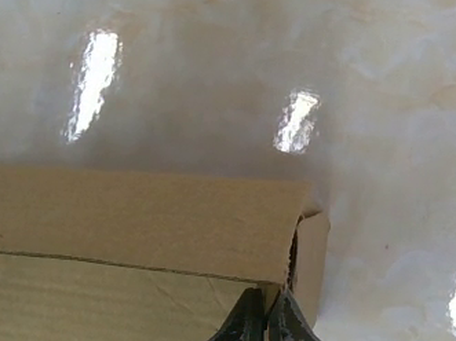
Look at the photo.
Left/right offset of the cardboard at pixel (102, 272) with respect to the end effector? Relative to the jaws, the side-to-side position of the cardboard at pixel (102, 272) is 5 cm to the left.
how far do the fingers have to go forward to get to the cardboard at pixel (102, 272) To be level with the cardboard at pixel (102, 272), the gripper must still advance 1 cm.
